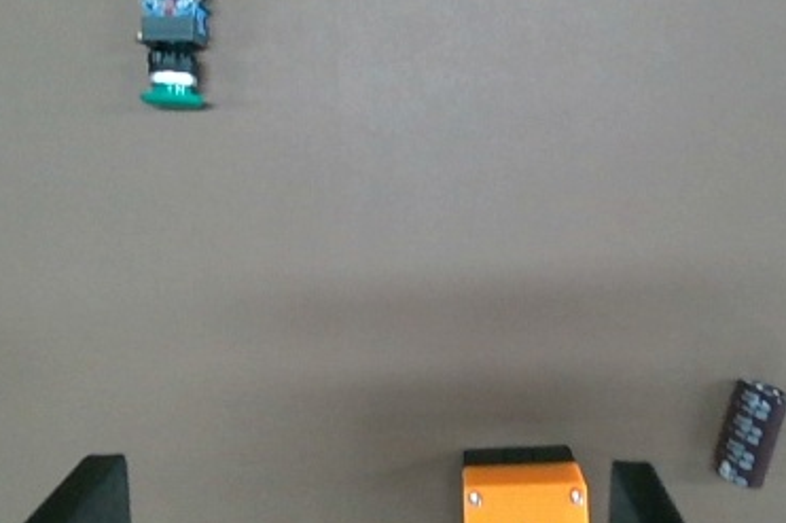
Determine whether the black cylinder is wider than 60 mm. Write 1 for yes and 0 for no. Answer: 0
Roughly how long would you say the black cylinder is (millimetres)? Answer: 65 mm
How far from the camera would you say the green-capped button is (millimetres)? Answer: 502 mm
